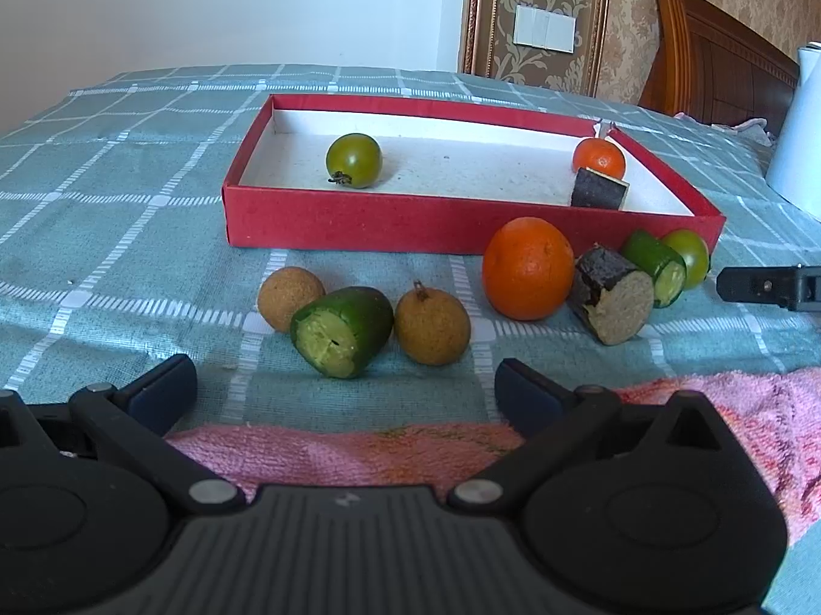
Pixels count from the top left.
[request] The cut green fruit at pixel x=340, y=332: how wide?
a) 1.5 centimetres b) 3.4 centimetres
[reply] b
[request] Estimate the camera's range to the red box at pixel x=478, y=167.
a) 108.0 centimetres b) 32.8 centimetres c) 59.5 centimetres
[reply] b
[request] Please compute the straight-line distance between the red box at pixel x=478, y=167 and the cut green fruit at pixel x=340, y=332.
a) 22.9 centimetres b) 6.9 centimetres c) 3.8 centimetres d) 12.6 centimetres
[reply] a
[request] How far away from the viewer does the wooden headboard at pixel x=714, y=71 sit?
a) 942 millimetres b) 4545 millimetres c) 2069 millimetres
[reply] a
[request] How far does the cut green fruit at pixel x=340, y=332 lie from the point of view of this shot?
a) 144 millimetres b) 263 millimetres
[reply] a
